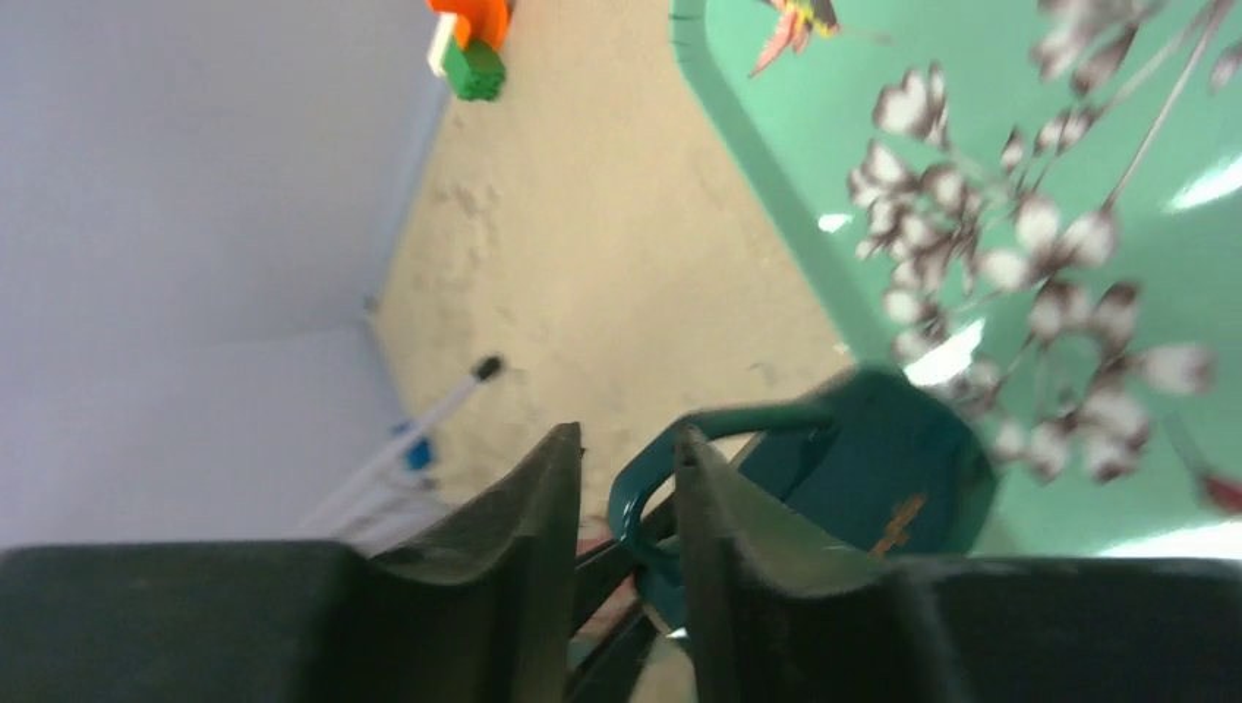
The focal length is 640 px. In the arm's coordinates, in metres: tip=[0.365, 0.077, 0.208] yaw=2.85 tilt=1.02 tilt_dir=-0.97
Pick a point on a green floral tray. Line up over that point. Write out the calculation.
Green floral tray: pixel (984, 147)
Spot straight below the gripper: (865, 393)
Error right in the picture ≈ -0.008 m (measured parallel to the ground, though from here the point appears right of the landing spot)
Error up in the picture ≈ 0.081 m
Picture right, in the arm's axes = (cos(yaw), sin(yaw)) = (cos(2.85), sin(2.85)) = (-0.958, 0.287)
Picture up, in the arm's axes = (-sin(yaw), cos(yaw)) = (-0.287, -0.958)
Move = error right × picture right + error up × picture up = -0.008 × (-0.958, 0.287) + 0.081 × (-0.287, -0.958) = (-0.016, -0.080) m
Target = tip + move = (0.365, 0.077) + (-0.016, -0.080) = (0.349, -0.003) m
Distance to move = √((-0.016)² + (-0.080)²) = 0.082 m
Lined up already (within 0.02 m)? 0.082 ≥ 0.02, so no
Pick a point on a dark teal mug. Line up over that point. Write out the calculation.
Dark teal mug: pixel (869, 457)
Spot straight below the gripper: (865, 393)
Error right in the picture ≈ 0.011 m
Error up in the picture ≈ -0.016 m
Picture right, in the arm's axes = (cos(yaw), sin(yaw)) = (cos(2.85), sin(2.85)) = (-0.958, 0.287)
Picture up, in the arm's axes = (-sin(yaw), cos(yaw)) = (-0.287, -0.958)
Move = error right × picture right + error up × picture up = 0.011 × (-0.958, 0.287) + (-0.016) × (-0.287, -0.958) = (-0.006, 0.018) m
Target = tip + move = (0.365, 0.077) + (-0.006, 0.018) = (0.359, 0.095) m
Distance to move = √((-0.006)² + 0.018²) = 0.019 m
Lined up already (within 0.02 m)? 0.019 < 0.02, so yes
